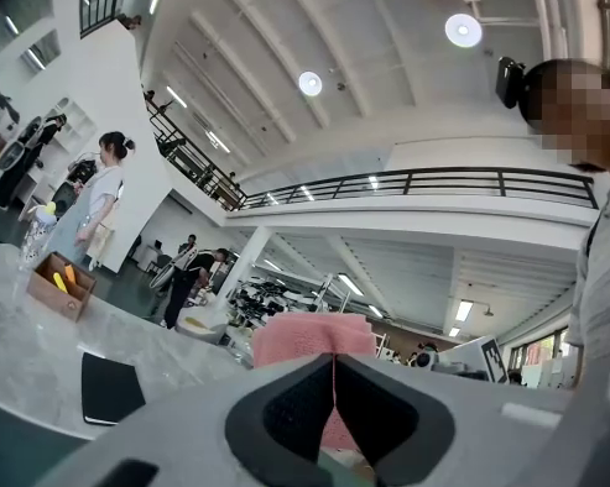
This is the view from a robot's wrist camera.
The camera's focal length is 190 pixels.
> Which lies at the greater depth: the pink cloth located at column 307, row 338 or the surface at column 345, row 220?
That's the surface at column 345, row 220.
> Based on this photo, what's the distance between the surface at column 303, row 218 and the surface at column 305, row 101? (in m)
roughly 3.77 meters
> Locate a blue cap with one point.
This photo doesn't show any blue cap.
